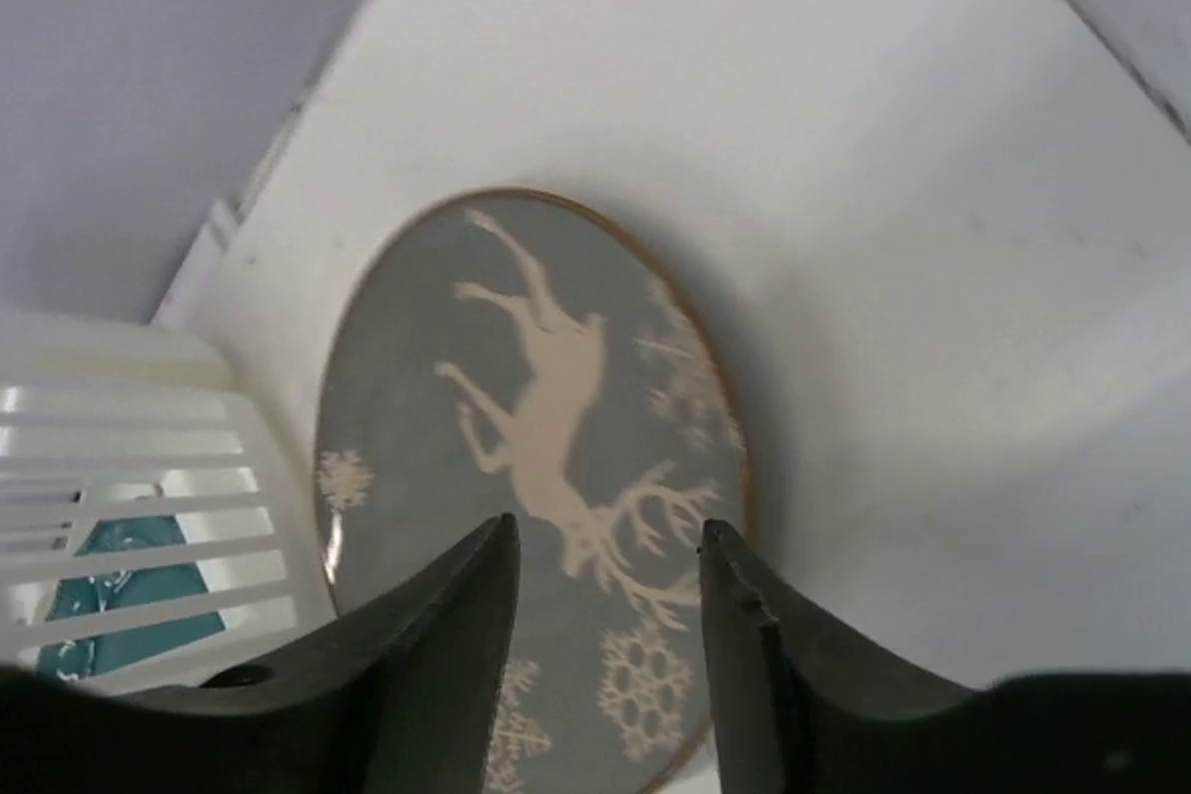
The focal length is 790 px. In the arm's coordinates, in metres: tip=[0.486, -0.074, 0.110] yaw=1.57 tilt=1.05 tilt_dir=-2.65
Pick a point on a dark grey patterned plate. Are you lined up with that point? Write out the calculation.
Dark grey patterned plate: at (523, 369)
Spot straight below the gripper: (833, 508)
Error right in the image ≈ -0.110 m
Error up in the image ≈ 0.044 m
Image right, in the arm's axes = (cos(yaw), sin(yaw)) = (cos(1.57), sin(1.57)) = (0.001, 1.000)
Image up, in the arm's axes = (-sin(yaw), cos(yaw)) = (-1.000, 0.001)
Move = error right · image right + error up · image up = -0.110 · (0.001, 1.000) + 0.044 · (-1.000, 0.001) = (-0.044, -0.110) m
Goal = tip + move = (0.486, -0.074) + (-0.044, -0.110) = (0.442, -0.184) m
Distance to move = √((-0.044)² + (-0.110)²) = 0.118 m
Lined up (within 0.02 m)? 0.118 ≥ 0.02, so no
